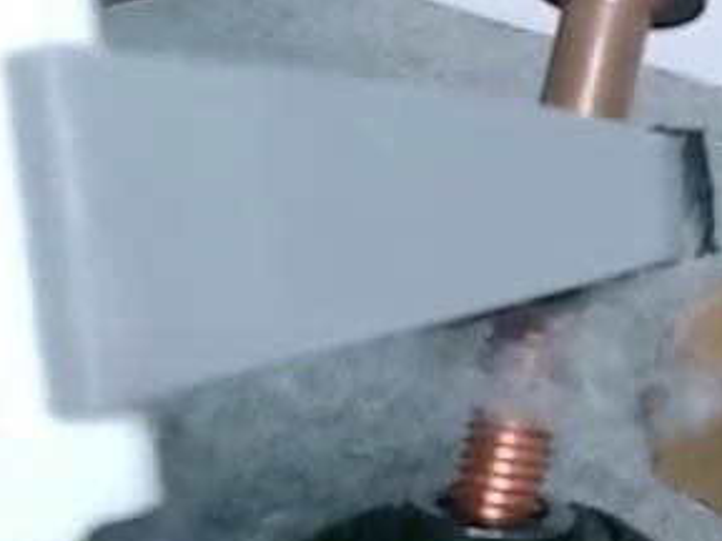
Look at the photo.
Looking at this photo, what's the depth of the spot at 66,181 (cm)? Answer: Roughly 7.0 centimeters
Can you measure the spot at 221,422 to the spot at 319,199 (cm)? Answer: Roughly 27.8 centimeters
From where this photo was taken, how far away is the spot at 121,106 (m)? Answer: Roughly 0.072 meters
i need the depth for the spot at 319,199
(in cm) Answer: Roughly 8.0 centimeters
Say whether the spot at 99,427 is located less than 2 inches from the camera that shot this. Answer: No
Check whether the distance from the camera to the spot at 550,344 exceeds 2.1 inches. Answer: Yes
